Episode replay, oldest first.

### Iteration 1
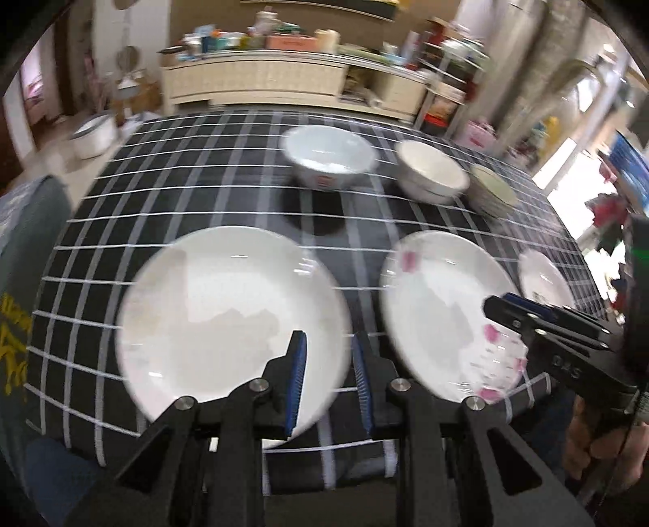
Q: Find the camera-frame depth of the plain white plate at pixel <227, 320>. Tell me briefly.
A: About 18.8 centimeters.

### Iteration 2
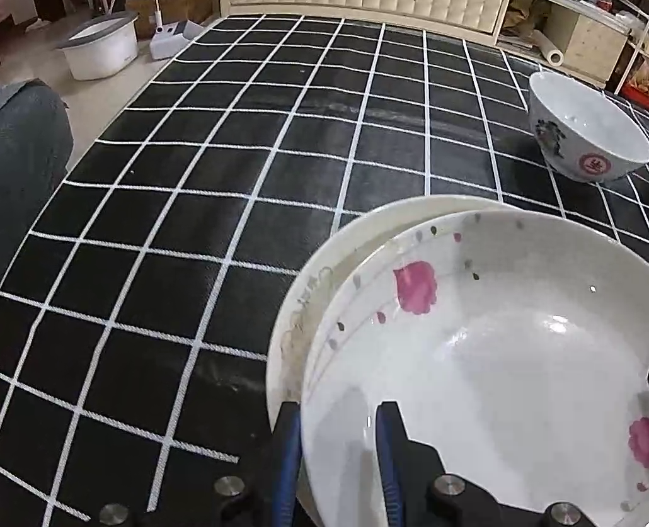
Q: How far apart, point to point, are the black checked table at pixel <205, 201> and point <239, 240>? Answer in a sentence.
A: That's roughly 3.9 centimeters.
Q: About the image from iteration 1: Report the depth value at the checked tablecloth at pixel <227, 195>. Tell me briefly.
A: Somewhere near 27.0 centimeters.
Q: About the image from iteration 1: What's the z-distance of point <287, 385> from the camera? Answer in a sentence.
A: It's roughly 7.9 centimeters from the lens.

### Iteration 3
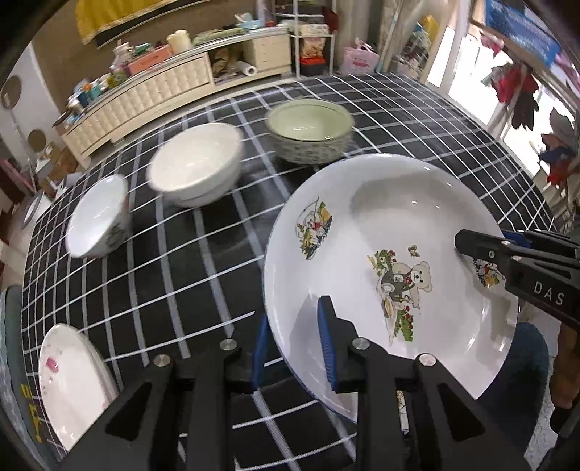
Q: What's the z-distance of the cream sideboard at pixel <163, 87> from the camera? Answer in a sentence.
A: I'd say 98.6 centimeters.
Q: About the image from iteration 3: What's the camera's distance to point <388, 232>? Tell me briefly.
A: Somewhere near 14.2 centimeters.

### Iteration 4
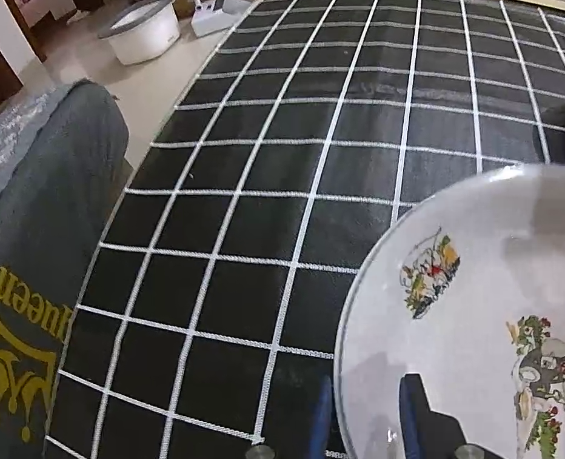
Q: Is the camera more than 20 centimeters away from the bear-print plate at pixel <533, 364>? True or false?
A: false
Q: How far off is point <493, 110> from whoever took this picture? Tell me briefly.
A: Roughly 23.6 centimeters from the viewpoint.
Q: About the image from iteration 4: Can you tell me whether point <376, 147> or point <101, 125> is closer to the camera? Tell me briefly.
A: Point <376, 147>, by the look of it.
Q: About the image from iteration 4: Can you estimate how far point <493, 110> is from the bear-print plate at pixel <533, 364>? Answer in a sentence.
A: It's about 19.3 centimeters.
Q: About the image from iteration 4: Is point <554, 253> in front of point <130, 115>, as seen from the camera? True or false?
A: true
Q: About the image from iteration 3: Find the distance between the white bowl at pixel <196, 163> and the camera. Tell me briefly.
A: Roughly 25.3 centimeters.
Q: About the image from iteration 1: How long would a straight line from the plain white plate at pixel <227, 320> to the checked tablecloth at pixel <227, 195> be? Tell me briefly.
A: Roughly 15.9 centimeters in a straight line.
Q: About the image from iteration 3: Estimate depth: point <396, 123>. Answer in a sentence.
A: Point <396, 123> sits about 31.8 centimeters away.
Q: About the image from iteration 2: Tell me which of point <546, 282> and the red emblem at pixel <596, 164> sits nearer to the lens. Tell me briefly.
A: Going with point <546, 282>.
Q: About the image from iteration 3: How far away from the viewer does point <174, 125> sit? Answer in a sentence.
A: I'd estimate 34.1 centimeters.
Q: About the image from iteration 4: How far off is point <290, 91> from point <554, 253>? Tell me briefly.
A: Roughly 23.1 centimeters in a straight line.
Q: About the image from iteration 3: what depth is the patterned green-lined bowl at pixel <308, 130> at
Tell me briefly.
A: 27.7 centimeters or so.
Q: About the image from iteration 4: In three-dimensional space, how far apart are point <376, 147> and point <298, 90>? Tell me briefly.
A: Best guess: 9.4 centimeters.
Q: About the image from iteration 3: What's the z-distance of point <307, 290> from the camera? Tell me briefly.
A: Depth: 11.7 centimeters.
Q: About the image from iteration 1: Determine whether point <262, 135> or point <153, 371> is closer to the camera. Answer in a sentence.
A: Point <153, 371> is the nearer one.
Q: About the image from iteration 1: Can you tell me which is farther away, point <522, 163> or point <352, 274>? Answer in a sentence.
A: That's point <522, 163>.
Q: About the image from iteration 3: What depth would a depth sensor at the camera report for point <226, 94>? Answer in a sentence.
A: Its depth is about 124.2 centimeters.
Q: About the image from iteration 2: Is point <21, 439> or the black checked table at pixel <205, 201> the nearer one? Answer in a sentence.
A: It's point <21, 439>.
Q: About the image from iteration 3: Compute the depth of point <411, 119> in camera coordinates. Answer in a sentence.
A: It's about 33.0 centimeters away.
